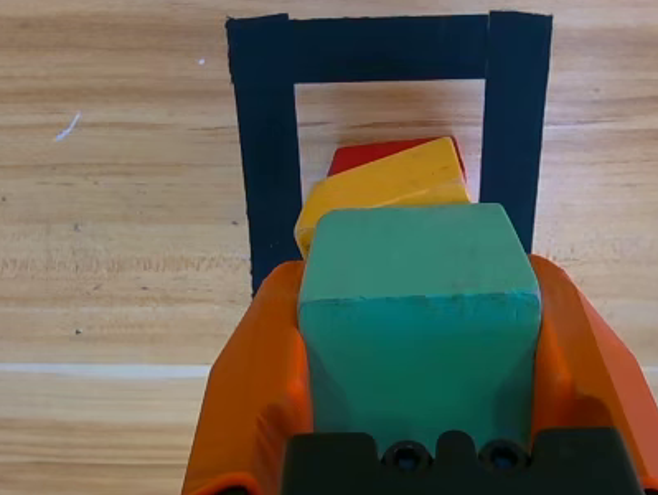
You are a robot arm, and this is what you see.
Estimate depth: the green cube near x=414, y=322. 10.7 centimetres from the camera.
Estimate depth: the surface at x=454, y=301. 10.4 centimetres from the camera.
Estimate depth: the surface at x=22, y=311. 25.8 centimetres from the camera.
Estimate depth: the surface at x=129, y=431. 27.8 centimetres from the camera.
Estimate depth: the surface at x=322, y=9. 20.3 centimetres from the camera.
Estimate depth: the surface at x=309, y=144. 22.1 centimetres from the camera.
